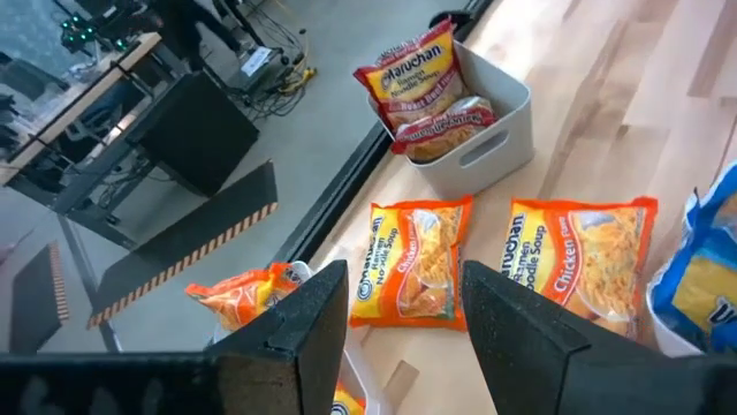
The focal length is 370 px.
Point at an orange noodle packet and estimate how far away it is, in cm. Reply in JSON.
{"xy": [412, 81], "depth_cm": 47.4}
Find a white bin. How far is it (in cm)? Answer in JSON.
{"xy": [498, 151], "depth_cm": 38.4}
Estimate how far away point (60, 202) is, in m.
2.39
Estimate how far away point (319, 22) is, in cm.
358.9
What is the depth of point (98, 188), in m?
2.72
